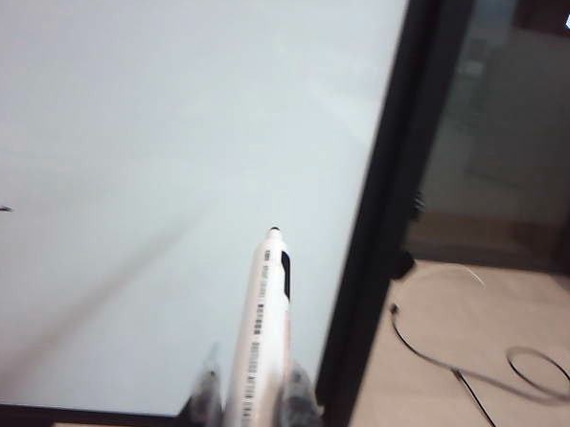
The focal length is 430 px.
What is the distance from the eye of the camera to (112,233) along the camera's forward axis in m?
0.315

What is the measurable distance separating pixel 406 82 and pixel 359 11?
5.3 centimetres

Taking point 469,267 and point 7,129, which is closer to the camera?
point 7,129

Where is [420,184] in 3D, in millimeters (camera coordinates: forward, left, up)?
(297, -93, 20)

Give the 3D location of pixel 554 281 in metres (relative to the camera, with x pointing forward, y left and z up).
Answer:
(2.414, -1.499, -0.381)

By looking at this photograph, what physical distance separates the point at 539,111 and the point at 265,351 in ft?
7.375

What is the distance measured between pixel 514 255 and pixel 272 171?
7.706ft

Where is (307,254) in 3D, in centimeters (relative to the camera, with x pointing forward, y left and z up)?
(33.0, -1.7, -3.1)

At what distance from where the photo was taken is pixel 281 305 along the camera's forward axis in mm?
116

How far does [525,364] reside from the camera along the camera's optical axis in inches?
65.12

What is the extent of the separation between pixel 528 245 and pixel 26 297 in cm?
243.4

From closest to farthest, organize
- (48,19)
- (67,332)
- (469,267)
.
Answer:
(48,19) < (67,332) < (469,267)

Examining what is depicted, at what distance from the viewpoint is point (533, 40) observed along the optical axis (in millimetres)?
1822

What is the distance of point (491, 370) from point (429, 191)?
0.848 meters

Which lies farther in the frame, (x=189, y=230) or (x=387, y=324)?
(x=387, y=324)

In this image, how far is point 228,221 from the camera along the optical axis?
316mm

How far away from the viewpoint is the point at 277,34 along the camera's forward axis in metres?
0.269

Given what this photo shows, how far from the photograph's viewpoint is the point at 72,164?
0.965ft

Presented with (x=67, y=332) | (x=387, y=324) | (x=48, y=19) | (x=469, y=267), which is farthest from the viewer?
(x=469, y=267)

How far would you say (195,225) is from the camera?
0.316 m

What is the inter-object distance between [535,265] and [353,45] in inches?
97.00

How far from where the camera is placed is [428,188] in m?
2.087
